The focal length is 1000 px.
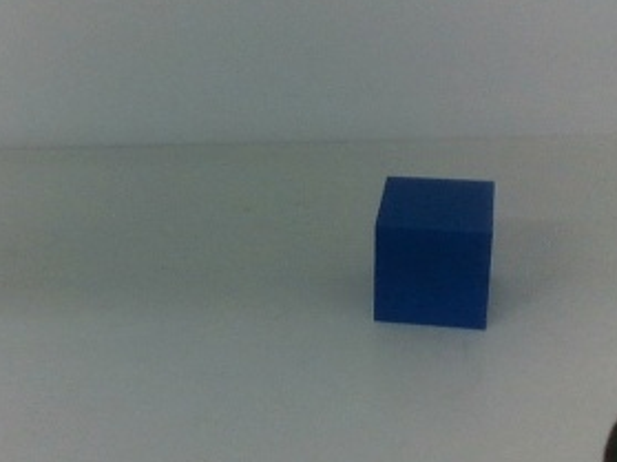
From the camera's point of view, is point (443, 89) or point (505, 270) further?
point (443, 89)

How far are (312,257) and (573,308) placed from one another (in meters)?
0.129

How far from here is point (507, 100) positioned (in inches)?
25.17

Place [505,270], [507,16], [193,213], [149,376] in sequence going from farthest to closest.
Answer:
[507,16] → [193,213] → [505,270] → [149,376]

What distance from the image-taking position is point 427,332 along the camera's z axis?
45.5 centimetres

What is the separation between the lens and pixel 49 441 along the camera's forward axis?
38.8 cm

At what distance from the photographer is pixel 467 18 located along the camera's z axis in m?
0.614

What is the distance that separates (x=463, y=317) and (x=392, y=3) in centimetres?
23.6

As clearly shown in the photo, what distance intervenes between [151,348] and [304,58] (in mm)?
252

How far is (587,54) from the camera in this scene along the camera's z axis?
0.625 meters

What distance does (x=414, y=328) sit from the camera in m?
0.458

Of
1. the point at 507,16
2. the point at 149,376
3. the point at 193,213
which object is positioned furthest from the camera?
the point at 507,16

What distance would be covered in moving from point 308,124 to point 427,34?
3.70 inches

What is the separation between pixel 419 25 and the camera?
0.616 metres

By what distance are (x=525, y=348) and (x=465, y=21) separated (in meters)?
0.246

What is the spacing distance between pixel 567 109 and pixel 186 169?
0.241 m

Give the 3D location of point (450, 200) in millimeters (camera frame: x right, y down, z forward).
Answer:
(64, -14, 458)

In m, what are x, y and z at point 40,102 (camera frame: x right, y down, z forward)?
(-0.175, -0.084, 0.643)

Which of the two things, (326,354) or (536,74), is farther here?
(536,74)

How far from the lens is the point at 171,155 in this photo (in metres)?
0.630

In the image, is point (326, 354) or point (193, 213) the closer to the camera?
point (326, 354)

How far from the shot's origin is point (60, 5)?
61.1 centimetres

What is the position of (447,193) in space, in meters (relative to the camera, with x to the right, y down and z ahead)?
(0.063, -0.017, 0.463)
